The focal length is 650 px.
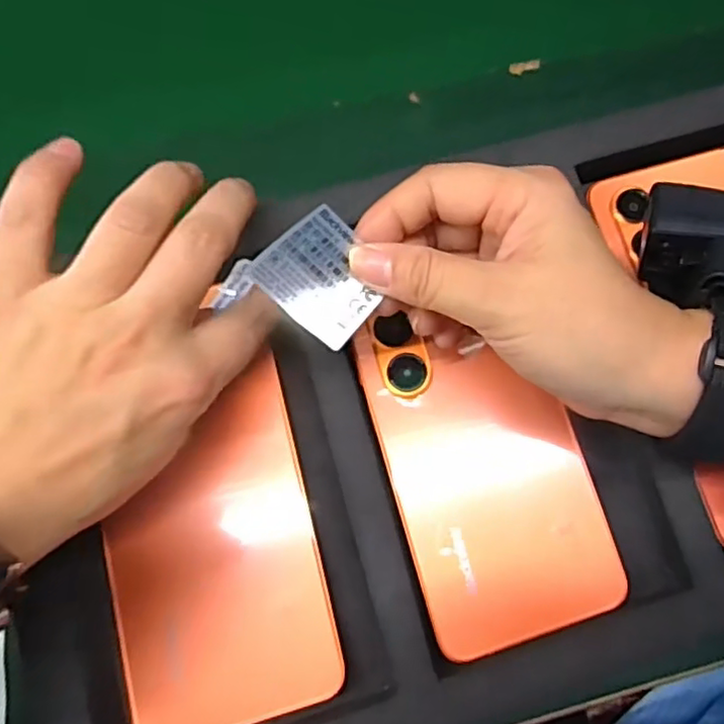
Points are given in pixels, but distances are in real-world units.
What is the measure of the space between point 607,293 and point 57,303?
171 millimetres

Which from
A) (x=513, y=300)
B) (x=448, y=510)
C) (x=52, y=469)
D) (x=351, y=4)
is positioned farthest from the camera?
(x=351, y=4)

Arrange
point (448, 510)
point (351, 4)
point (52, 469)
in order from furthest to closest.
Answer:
point (351, 4), point (448, 510), point (52, 469)

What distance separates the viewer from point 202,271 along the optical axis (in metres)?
0.231

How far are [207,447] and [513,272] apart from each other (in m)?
0.148

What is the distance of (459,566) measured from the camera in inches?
9.83

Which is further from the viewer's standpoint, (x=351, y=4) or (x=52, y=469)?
(x=351, y=4)

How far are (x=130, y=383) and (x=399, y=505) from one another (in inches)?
4.16

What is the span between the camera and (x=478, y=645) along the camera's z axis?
0.242m

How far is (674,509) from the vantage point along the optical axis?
0.770 feet

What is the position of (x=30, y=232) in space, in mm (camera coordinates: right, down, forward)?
(-97, -39, 222)

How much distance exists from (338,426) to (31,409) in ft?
0.325

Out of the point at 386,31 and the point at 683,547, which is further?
the point at 386,31

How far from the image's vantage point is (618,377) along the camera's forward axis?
19.3cm

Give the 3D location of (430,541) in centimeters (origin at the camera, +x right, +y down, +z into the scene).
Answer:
(2.9, 7.0, 25.3)

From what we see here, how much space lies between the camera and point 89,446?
22.4 centimetres

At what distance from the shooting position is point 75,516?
0.747 ft

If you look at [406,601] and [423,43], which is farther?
[423,43]

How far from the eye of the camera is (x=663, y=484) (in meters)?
0.237

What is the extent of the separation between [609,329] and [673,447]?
0.079 meters

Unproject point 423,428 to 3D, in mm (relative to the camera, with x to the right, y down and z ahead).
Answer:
(27, 27, 265)

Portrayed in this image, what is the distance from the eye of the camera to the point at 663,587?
0.759 feet

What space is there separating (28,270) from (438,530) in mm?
164
